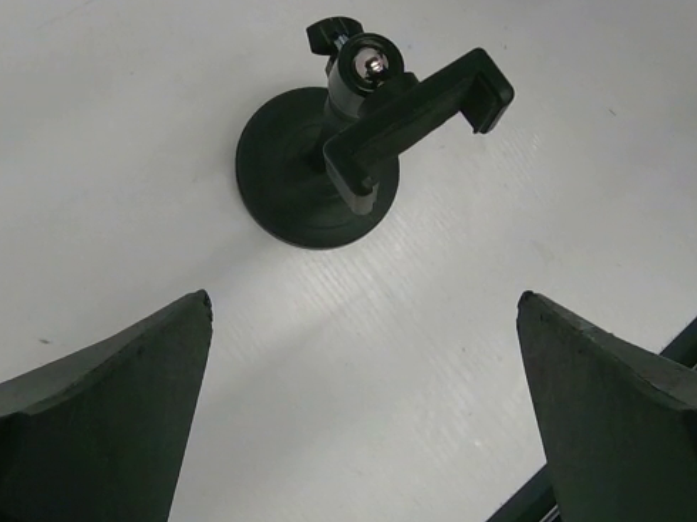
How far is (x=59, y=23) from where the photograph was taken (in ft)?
1.206

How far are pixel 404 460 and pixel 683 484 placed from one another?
0.326 meters

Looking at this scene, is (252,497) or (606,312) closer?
(252,497)

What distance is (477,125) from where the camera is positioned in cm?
22.0

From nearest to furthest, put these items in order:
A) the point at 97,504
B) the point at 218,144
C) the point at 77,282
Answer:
the point at 97,504, the point at 77,282, the point at 218,144

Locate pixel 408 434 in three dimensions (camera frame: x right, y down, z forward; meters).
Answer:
(0.041, 0.117, 0.381)

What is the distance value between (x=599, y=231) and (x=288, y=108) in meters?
0.251

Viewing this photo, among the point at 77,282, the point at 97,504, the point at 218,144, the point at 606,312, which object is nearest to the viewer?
the point at 97,504

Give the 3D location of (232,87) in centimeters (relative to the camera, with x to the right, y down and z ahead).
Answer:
(-8.0, -12.0, 38.3)

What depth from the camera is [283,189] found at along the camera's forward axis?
36.7cm

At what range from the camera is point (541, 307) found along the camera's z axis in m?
0.129

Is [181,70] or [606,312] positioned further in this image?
[606,312]

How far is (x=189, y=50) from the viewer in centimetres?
38.0

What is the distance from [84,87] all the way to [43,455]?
34.9 centimetres

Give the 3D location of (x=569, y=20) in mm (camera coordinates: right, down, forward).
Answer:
(178, -194, 434)

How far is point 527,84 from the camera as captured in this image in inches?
16.62

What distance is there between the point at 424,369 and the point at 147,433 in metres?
0.295

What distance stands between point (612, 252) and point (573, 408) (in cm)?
35.2

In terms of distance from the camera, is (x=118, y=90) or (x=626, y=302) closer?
(x=118, y=90)

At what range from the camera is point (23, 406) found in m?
0.078

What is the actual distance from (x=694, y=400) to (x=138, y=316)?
1.104ft

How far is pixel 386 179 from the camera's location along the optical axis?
15.32 inches

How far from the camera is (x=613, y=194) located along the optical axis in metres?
0.426
